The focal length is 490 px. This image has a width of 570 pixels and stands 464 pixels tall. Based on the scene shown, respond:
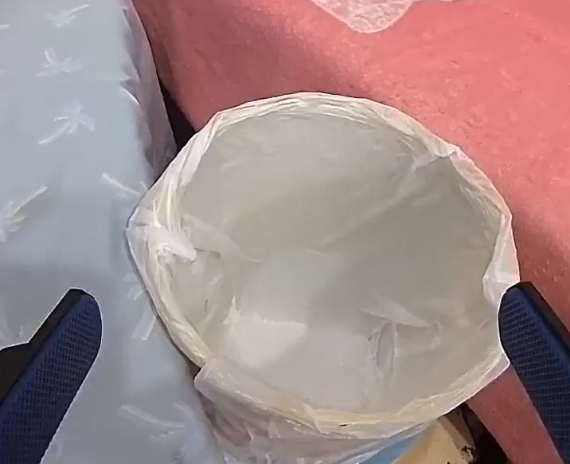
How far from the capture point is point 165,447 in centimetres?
23.1

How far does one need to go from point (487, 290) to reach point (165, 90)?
20.71 inches

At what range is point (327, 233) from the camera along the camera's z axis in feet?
1.584

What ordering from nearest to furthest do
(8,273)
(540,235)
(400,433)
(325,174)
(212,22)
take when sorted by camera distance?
(400,433), (8,273), (540,235), (325,174), (212,22)

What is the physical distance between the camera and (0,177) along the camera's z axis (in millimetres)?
312

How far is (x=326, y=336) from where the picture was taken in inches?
21.03

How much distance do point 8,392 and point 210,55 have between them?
1.712 ft

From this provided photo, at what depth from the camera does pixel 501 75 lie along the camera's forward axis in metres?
0.419

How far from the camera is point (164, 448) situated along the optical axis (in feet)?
0.757

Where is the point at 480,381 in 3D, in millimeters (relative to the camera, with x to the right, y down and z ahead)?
(108, 87, 255)

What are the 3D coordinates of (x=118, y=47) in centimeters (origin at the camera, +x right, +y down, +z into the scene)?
(-16.0, -17.0, 42.5)

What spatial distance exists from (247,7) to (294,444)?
1.310ft

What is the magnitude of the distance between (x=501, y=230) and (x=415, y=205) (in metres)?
0.095

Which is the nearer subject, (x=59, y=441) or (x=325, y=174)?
(x=59, y=441)

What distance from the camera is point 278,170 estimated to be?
16.48 inches

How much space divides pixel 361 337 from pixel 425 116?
0.267m

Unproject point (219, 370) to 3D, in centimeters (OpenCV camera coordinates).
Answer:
(-3.3, 7.1, 24.3)

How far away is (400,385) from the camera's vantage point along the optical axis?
41.2cm

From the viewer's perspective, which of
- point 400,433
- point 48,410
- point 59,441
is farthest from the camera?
point 400,433

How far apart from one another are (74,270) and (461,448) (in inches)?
16.96

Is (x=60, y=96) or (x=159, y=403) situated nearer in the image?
(x=159, y=403)

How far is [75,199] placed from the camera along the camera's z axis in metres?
0.313

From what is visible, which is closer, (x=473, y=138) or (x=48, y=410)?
(x=48, y=410)
